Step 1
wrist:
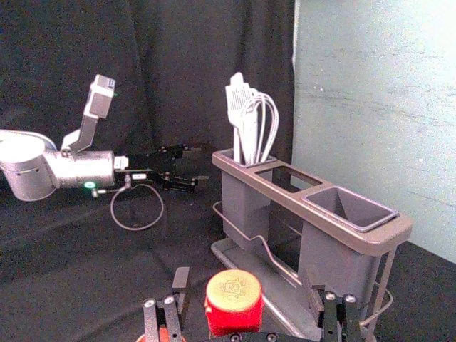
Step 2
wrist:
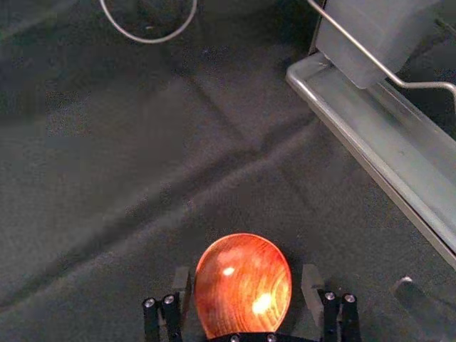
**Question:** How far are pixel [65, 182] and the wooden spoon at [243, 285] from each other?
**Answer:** approximately 19.2 cm

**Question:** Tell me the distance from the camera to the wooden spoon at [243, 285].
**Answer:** approximately 18.5 cm

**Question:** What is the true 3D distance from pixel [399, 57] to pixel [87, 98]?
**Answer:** approximately 28.6 cm

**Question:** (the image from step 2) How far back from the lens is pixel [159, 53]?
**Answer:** approximately 30.8 cm

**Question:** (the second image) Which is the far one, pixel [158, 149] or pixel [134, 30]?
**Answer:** pixel [134, 30]

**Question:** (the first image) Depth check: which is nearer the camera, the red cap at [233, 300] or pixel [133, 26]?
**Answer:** the red cap at [233, 300]

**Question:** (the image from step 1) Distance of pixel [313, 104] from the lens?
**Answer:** approximately 90.9 cm

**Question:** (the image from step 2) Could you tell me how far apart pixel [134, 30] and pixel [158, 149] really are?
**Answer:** approximately 16.2 cm

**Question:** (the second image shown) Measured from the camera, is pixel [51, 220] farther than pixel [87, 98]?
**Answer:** no

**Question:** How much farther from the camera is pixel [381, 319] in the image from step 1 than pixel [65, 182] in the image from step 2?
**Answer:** 6.7 cm

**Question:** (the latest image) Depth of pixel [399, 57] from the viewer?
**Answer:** approximately 19.6 cm

